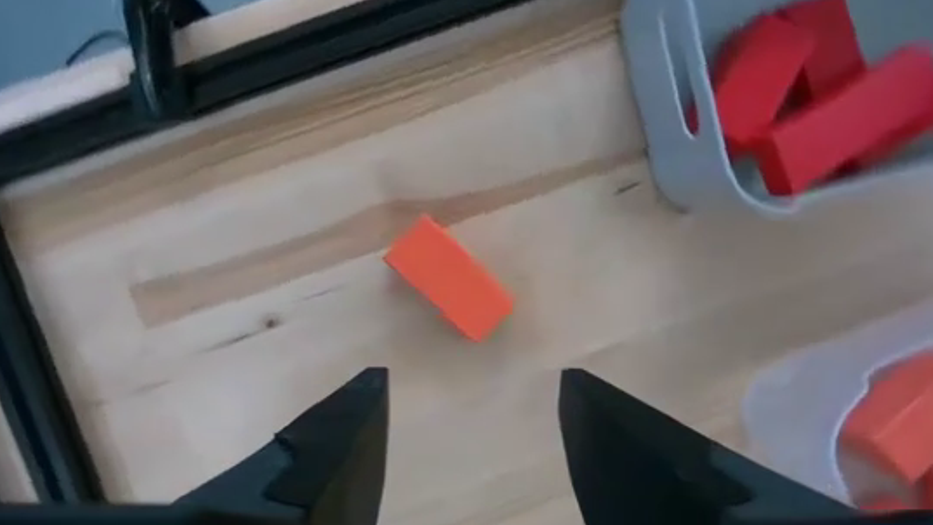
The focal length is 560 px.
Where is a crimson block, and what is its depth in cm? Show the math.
Position in the image: (824, 136)
Edges: (833, 93), (868, 150)
Span in pixels = sqrt((868 - 833)**2 + (150 - 93)**2) = 67 px
Actual span ~ 3.2 cm
Distance = focal length * actual span / span in pixels = 560 * 3.2 / 67 = 26.7 cm
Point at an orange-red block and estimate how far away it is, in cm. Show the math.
Position in the image: (426, 258)
Edges: (404, 235), (498, 323)
Span in pixels = sqrt((498 - 404)**2 + (323 - 235)**2) = 129 px
Actual span ~ 6.1 cm
Distance = focal length * actual span / span in pixels = 560 * 6.1 / 129 = 26.5 cm
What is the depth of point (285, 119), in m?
0.29
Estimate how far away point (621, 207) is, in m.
0.29
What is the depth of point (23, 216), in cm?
28.9
